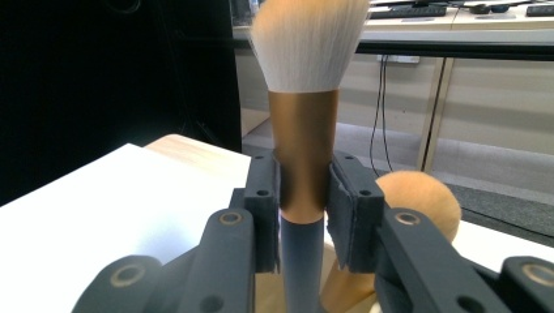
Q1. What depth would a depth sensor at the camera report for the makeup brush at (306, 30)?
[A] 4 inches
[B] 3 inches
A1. [B]

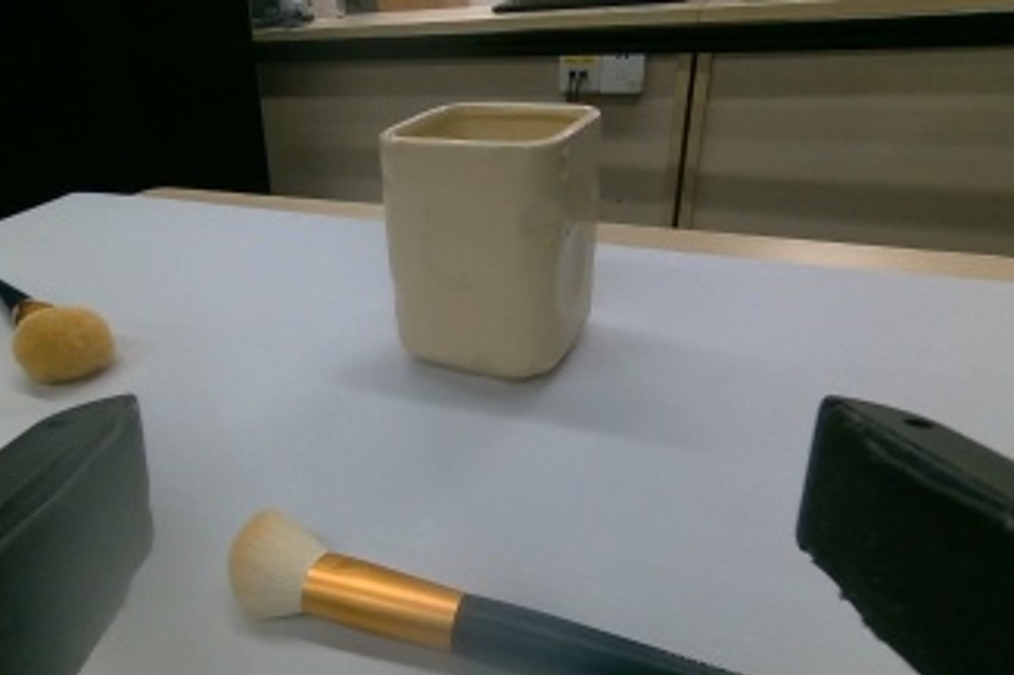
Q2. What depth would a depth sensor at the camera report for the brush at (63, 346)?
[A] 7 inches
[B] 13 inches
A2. [B]

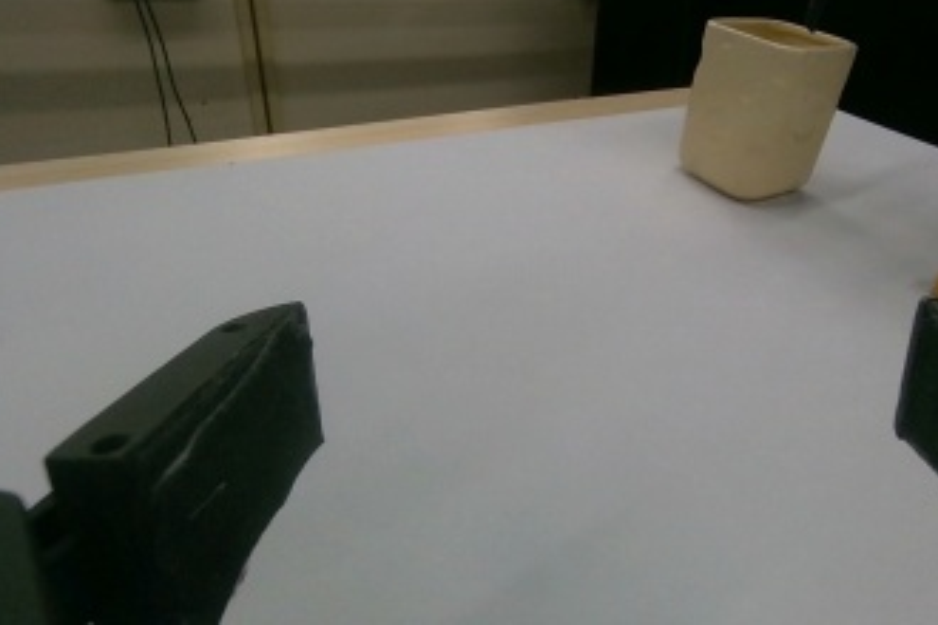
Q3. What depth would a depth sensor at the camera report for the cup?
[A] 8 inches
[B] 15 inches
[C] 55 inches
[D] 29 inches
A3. [B]

